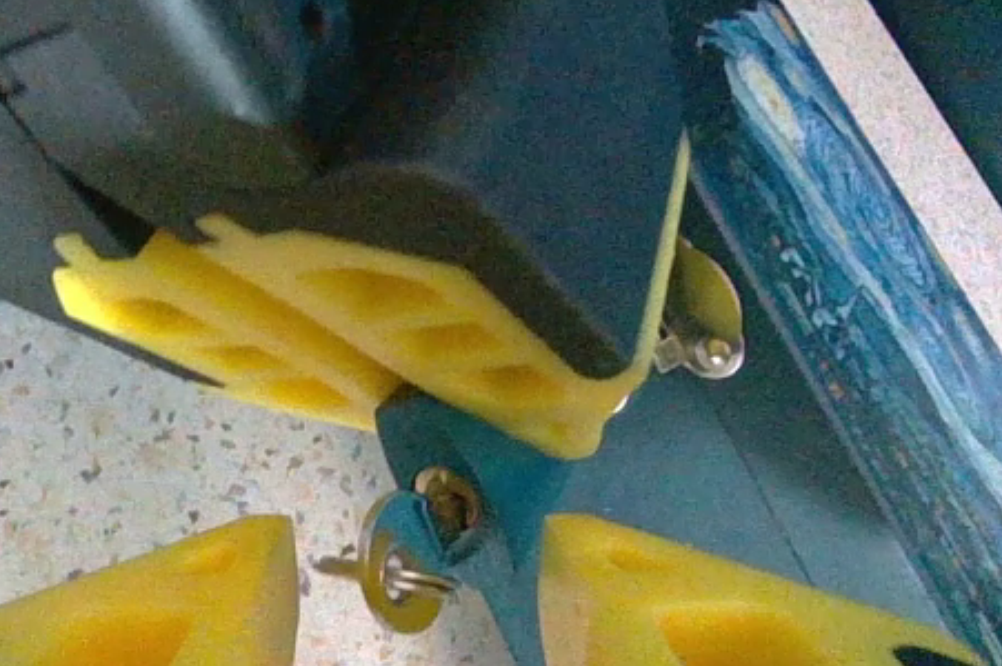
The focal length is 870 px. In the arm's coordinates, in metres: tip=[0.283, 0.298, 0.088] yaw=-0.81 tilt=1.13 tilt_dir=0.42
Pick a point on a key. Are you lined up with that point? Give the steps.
Key: pixel (407, 567)
Where the gripper would land if lowered vertically: (414, 559)
Gap right in the picture ≈ -0.001 m
Gap up in the picture ≈ -0.001 m
Picture right, in the arm's axes = (cos(yaw), sin(yaw)) = (cos(-0.81), sin(-0.81)) = (0.689, -0.724)
Picture up, in the arm's axes = (-sin(yaw), cos(yaw)) = (0.724, 0.689)
Move = gap right * picture right + gap up * picture up = -0.001 * (0.689, -0.724) + (-0.001) * (0.724, 0.689) = (-0.001, 0.000) m
Target = tip + move = (0.283, 0.298) + (-0.001, 0.000) = (0.282, 0.298) m
Distance to move = sqrt((-0.001)^2 + 0.000^2) = 0.001 m
Lined up (within 0.02 m)? 0.001 < 0.02, so yes
